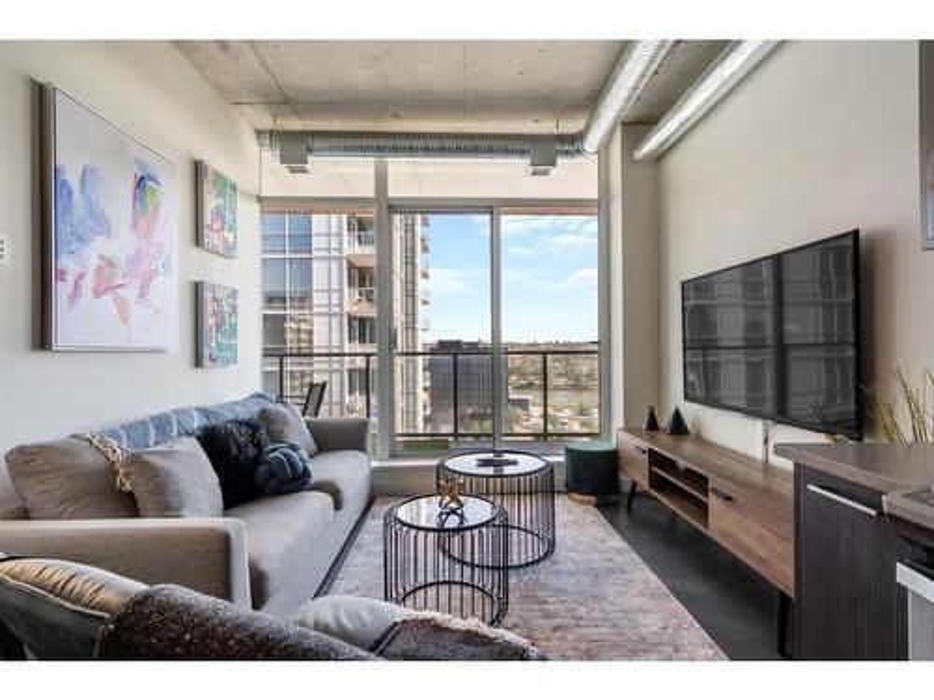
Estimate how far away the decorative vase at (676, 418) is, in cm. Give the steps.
Endpoints: (676, 405), (676, 435)
Actual size ≈ 20.3 cm
Size in the image = 435 - 405 = 30 px
Focal length ≈ 470 px
Distance from the camera = focal length · actual size / size in the image = 470 · 20.3 / 30 = 318.0 cm
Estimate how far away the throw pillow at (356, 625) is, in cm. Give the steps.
Endpoints: (291, 617), (407, 610)
Actual size ≈ 26.1 cm
Size in the image = √((407 - 291)² + (617 - 610)²) = 116 px
Distance from the camera = focal length · actual size / size in the image = 470 · 26.1 / 116 = 105.8 cm
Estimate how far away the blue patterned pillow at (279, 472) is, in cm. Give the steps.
Endpoints: (254, 474), (312, 474)
Actual size ≈ 28.0 cm
Size in the image = 312 - 254 = 58 px
Distance from the camera = focal length · actual size / size in the image = 470 · 28.0 / 58 = 226.9 cm
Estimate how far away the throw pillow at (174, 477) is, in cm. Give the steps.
Endpoints: (127, 477), (218, 477)
Actual size ≈ 32.2 cm
Size in the image = 218 - 127 = 91 px
Distance from the camera = focal length · actual size / size in the image = 470 · 32.2 / 91 = 166.3 cm
